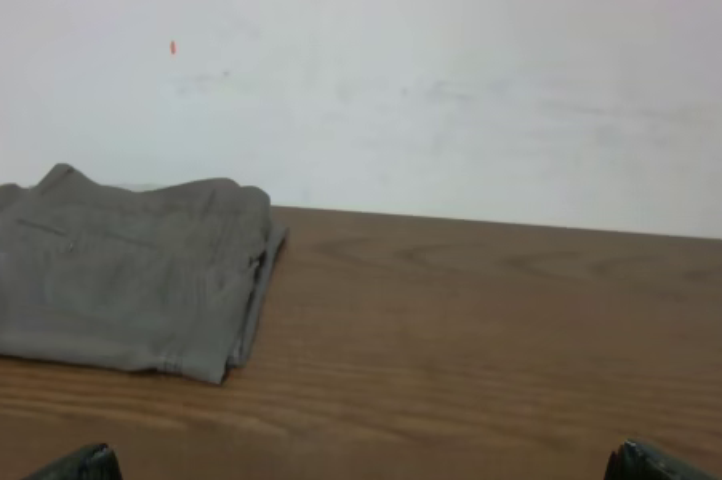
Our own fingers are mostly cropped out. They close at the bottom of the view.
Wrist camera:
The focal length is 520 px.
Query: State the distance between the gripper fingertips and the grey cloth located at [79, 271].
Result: 39.3 cm
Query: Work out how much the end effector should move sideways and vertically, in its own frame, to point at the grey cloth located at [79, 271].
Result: 22.8 cm left, then 9.9 cm down
